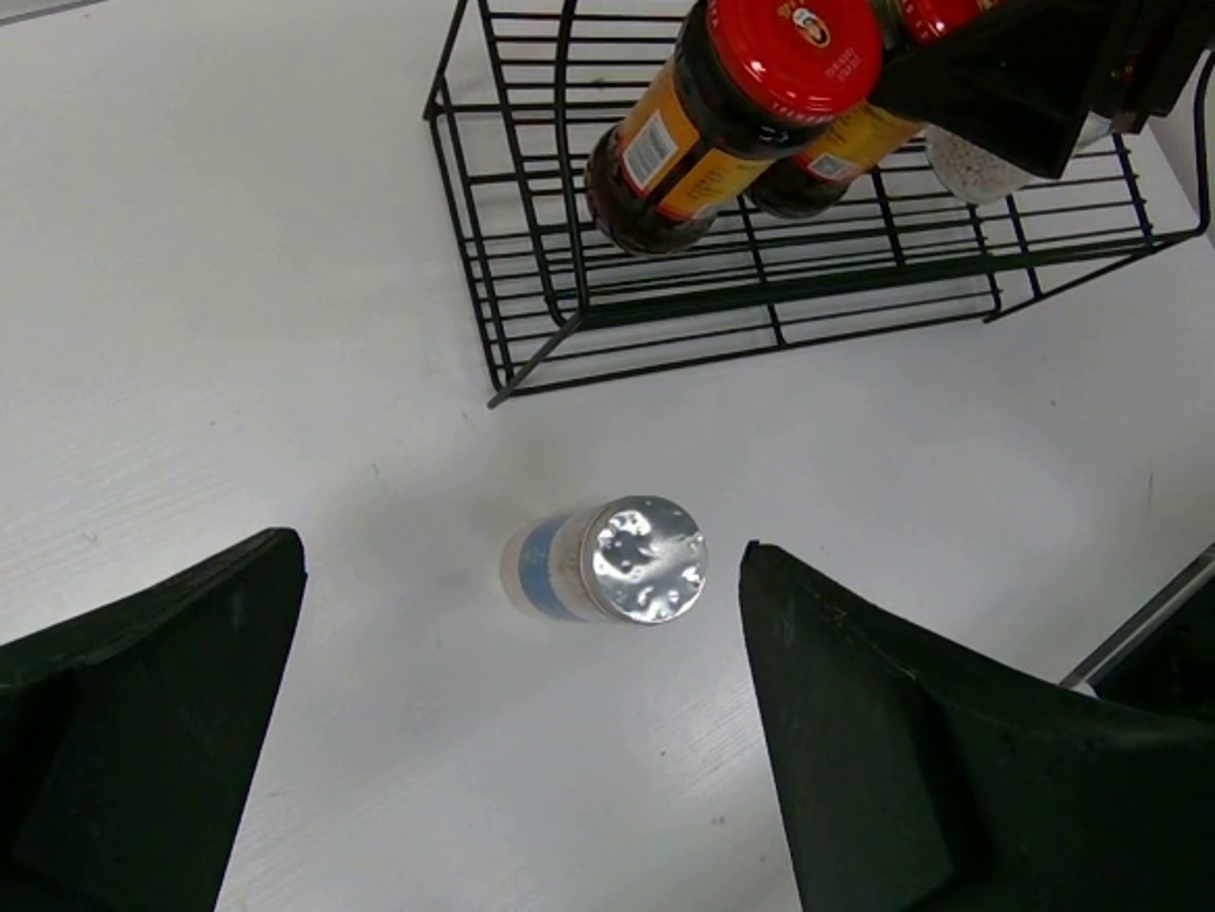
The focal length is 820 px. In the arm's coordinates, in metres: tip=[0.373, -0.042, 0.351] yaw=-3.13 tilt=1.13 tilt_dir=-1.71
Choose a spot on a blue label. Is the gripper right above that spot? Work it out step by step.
Blue label: pixel (533, 567)
Spot straight below the gripper: (358, 612)
Gap right in the picture: about 0.084 m
Gap up in the picture: about 0.024 m
Picture right, in the arm's axes = (cos(yaw), sin(yaw)) = (cos(-3.13), sin(-3.13)) = (-1.000, -0.012)
Picture up, in the arm's axes = (-sin(yaw), cos(yaw)) = (0.012, -1.000)
Move = gap right * picture right + gap up * picture up = 0.084 * (-1.000, -0.012) + 0.024 * (0.012, -1.000) = (-0.084, -0.025) m
Goal = tip + move = (0.373, -0.042) + (-0.084, -0.025) = (0.289, -0.067) m
Length of the move = sqrt((-0.084)^2 + (-0.025)^2) = 0.088 m
Lined up (within 0.02 m)? 0.088 >= 0.02, so no
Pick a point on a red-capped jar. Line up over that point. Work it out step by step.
Red-capped jar: pixel (779, 53)
Spot straight below the gripper: (358, 612)
Gap right in the picture: about 0.102 m
Gap up in the picture: about 0.177 m
Picture right, in the arm's axes = (cos(yaw), sin(yaw)) = (cos(-3.13), sin(-3.13)) = (-1.000, -0.012)
Picture up, in the arm's axes = (-sin(yaw), cos(yaw)) = (0.012, -1.000)
Move = gap right * picture right + gap up * picture up = 0.102 * (-1.000, -0.012) + 0.177 * (0.012, -1.000) = (-0.100, -0.178) m
Goal = tip + move = (0.373, -0.042) + (-0.100, -0.178) = (0.273, -0.220) m
Length of the move = sqrt((-0.100)^2 + (-0.178)^2) = 0.204 m
Already lined up (within 0.02 m)? 0.204 >= 0.02, so no
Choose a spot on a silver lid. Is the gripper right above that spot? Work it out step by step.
Silver lid: pixel (643, 556)
Spot straight below the gripper: (358, 612)
Gap right in the picture: about 0.110 m
Gap up in the picture: about 0.023 m
Picture right, in the arm's axes = (cos(yaw), sin(yaw)) = (cos(-3.13), sin(-3.13)) = (-1.000, -0.012)
Picture up, in the arm's axes = (-sin(yaw), cos(yaw)) = (0.012, -1.000)
Move = gap right * picture right + gap up * picture up = 0.110 * (-1.000, -0.012) + 0.023 * (0.012, -1.000) = (-0.110, -0.024) m
Goal = tip + move = (0.373, -0.042) + (-0.110, -0.024) = (0.263, -0.066) m
Length of the move = sqrt((-0.110)^2 + (-0.024)^2) = 0.113 m
Lined up (within 0.02 m)? 0.113 >= 0.02, so no
